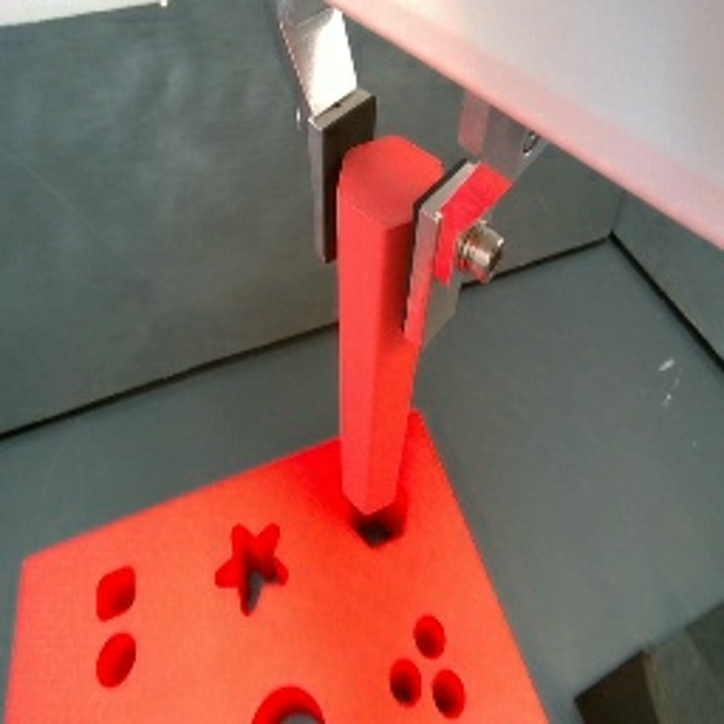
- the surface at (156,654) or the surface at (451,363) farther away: surface at (451,363)
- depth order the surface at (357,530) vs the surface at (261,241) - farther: surface at (261,241)
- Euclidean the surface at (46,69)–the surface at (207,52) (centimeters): 11.0
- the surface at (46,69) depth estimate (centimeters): 30.9
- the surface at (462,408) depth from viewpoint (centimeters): 34.3
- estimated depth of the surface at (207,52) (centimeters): 33.3
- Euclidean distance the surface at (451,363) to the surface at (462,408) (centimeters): 3.5
